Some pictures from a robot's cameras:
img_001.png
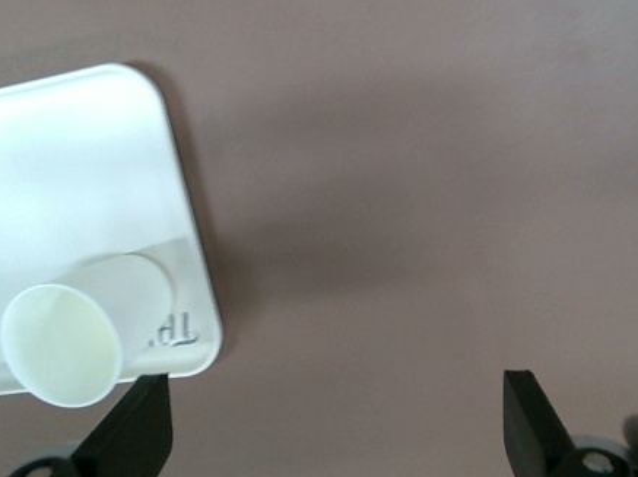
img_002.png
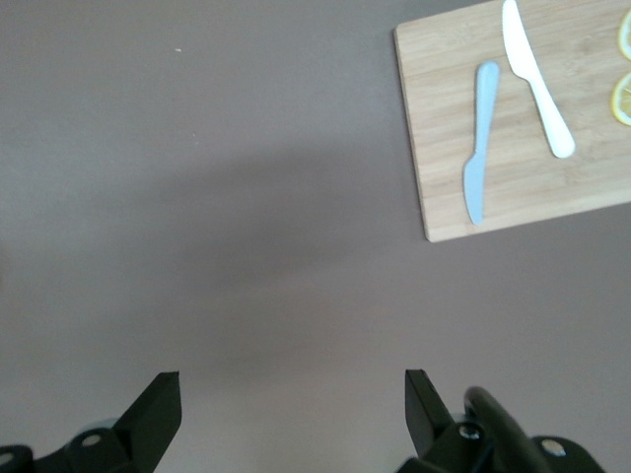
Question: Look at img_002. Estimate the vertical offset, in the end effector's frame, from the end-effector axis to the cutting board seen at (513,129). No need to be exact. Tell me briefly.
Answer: Should be 15 centimeters up.

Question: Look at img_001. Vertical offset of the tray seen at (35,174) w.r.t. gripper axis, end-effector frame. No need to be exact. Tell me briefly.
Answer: Estimate: 3 centimeters up.

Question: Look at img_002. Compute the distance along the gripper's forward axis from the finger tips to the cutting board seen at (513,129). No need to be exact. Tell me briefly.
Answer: 26 centimeters or so.

